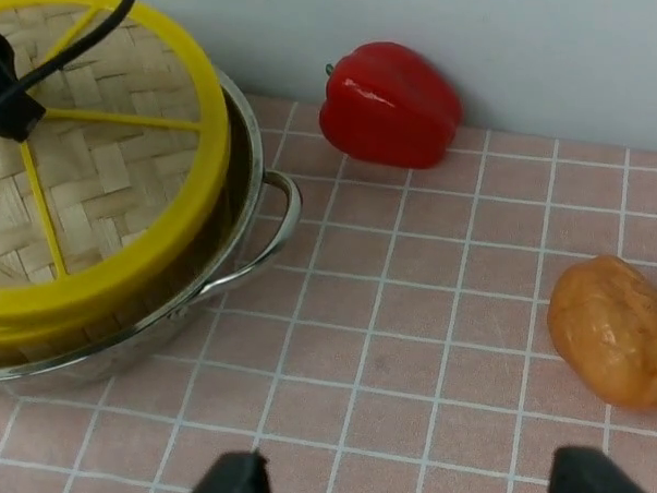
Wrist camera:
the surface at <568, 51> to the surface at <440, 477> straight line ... 288 mm
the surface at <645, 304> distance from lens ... 525 mm
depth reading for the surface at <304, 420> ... 569 mm
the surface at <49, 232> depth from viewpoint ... 552 mm
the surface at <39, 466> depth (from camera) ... 569 mm
